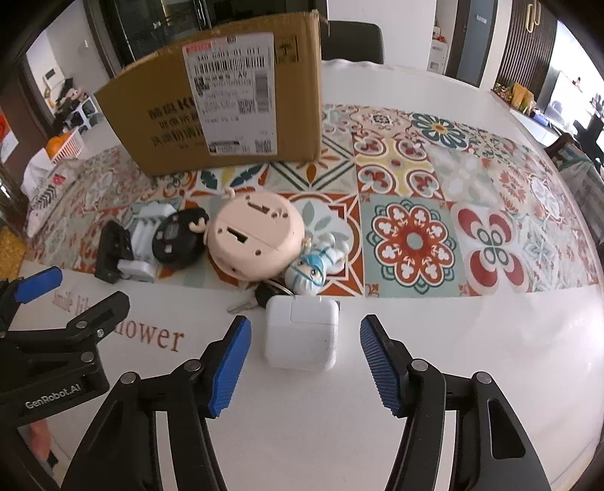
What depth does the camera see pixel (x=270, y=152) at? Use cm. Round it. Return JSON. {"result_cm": 21}
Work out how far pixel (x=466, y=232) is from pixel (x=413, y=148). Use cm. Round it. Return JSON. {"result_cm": 12}
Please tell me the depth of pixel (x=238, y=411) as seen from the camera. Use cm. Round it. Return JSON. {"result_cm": 13}
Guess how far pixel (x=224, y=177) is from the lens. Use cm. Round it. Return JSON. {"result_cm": 23}
